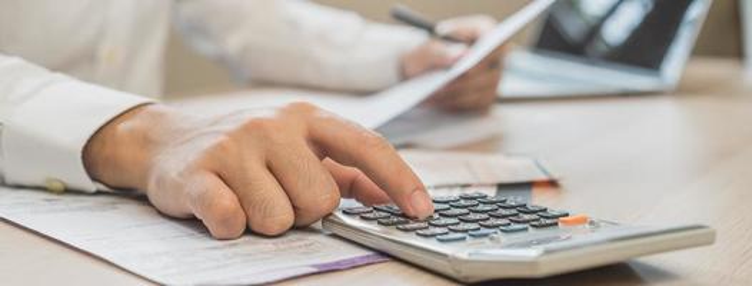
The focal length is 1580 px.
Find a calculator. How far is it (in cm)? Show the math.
Location: (505, 238)
Edge pixels: (322, 223), (711, 243)
Size in the image = √((711 - 322)² + (243 - 223)²) = 390 px
Actual size ≈ 16.4 cm
Depth = focal length × actual size / size in the image = 1580 × 16.4 / 390 = 66.4 cm
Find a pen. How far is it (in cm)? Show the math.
Location: (419, 22)
Edge pixels: (392, 7), (463, 42)
Size in the image = √((463 - 392)² + (42 - 7)²) = 79 px
Actual size ≈ 6.8 cm
Depth = focal length × actual size / size in the image = 1580 × 6.8 / 79 = 136.0 cm
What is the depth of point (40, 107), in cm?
84.3
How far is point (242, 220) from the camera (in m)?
0.705
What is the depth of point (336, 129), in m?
0.743
